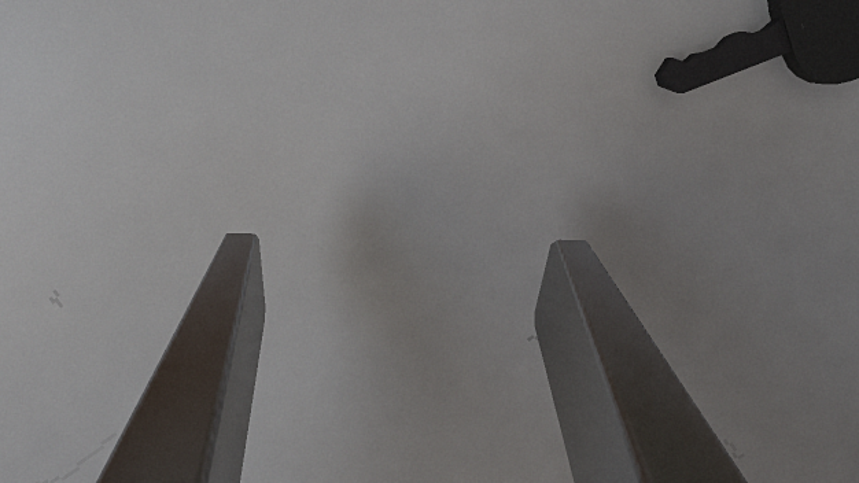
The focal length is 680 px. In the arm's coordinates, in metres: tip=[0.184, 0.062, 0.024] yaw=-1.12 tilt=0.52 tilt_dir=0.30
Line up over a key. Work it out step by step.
Key: pixel (822, 17)
Where the gripper would land: (374, 226)
Offset right in the picture: about 0.083 m
Offset up in the picture: about 0.041 m
Picture right, in the arm's axes = (cos(yaw), sin(yaw)) = (cos(-1.12), sin(-1.12)) = (0.436, -0.900)
Picture up, in the arm's axes = (-sin(yaw), cos(yaw)) = (0.900, 0.436)
Move = offset right * picture right + offset up * picture up = 0.083 * (0.436, -0.900) + 0.041 * (0.900, 0.436) = (0.073, -0.057) m
Target = tip + move = (0.184, 0.062) + (0.073, -0.057) = (0.257, 0.005) m
Distance to move = sqrt(0.073^2 + (-0.057)^2) = 0.093 m
Already lined up (within 0.02 m)? 0.093 >= 0.02, so no
